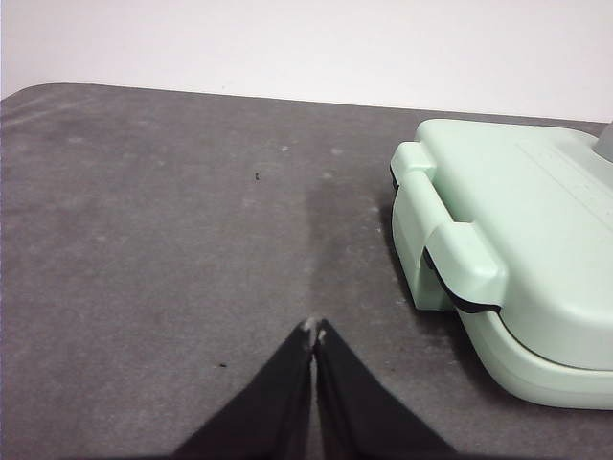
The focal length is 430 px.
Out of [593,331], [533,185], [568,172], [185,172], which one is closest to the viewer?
[593,331]

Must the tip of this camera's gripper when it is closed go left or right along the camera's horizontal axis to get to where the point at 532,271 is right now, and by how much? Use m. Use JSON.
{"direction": "right", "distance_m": 0.104}

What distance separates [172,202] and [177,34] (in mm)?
353

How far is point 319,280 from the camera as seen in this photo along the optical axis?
32.2cm

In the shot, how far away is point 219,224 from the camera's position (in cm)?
37.0

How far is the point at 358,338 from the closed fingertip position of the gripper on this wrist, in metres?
0.161

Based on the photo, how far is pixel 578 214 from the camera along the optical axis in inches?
10.11

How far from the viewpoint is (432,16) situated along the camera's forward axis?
2.099 feet

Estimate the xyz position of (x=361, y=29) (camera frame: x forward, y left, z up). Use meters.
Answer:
(0.643, -0.070, 0.296)

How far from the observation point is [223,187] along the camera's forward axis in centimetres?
42.5

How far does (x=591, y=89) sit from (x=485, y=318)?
2.170 ft

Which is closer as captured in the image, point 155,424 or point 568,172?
point 155,424

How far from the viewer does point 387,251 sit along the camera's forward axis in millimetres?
361

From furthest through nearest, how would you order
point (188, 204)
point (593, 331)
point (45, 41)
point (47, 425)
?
1. point (45, 41)
2. point (188, 204)
3. point (47, 425)
4. point (593, 331)

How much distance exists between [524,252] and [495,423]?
9.4 centimetres

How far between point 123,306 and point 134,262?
0.150 ft

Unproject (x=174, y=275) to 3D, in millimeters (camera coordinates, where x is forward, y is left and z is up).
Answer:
(309, 99, -32)

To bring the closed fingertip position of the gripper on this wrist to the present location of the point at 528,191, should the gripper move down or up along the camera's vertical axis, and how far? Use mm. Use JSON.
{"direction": "up", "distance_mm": 55}

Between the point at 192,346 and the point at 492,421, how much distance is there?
17.3cm

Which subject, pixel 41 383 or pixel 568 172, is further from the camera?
pixel 568 172

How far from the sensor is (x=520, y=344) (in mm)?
210

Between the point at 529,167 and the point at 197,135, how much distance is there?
1.226 ft

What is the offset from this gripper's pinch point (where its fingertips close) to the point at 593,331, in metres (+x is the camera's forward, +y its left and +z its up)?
(0.065, -0.120, -0.014)

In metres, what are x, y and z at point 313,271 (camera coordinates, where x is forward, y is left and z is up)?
(0.329, 0.000, -0.031)

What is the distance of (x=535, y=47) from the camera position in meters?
0.670

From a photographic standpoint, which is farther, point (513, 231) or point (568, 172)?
point (568, 172)

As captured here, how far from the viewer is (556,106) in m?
0.723
